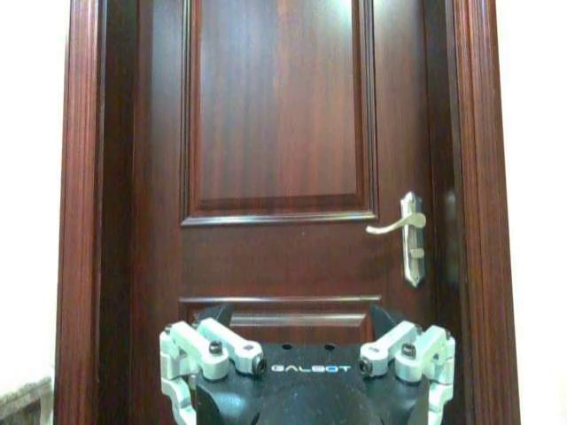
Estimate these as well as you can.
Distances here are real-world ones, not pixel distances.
The spot at pixel (255, 283) and the spot at pixel (462, 293) sit about 0.408 metres from each other.
With the spot at pixel (462, 293) set to zero depth, the spot at pixel (153, 375) sits at 0.134 metres.
The camera is separated from the spot at pixel (496, 104) by 0.504 metres.
